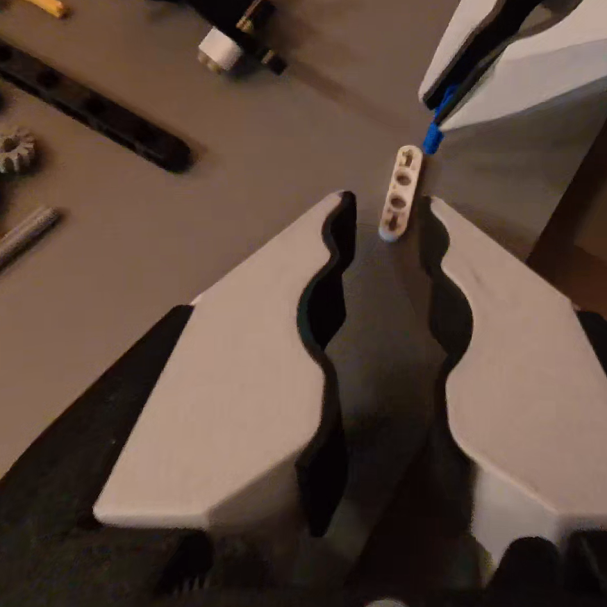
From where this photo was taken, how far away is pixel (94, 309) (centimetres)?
Its depth is about 15.5 cm.
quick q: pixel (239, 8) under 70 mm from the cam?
nope
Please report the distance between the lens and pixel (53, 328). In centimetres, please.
Pixel (53, 328) sits about 15.4 cm away.
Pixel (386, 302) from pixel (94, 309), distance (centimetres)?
Best guess: 7.5 cm.
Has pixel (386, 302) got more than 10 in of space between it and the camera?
nope
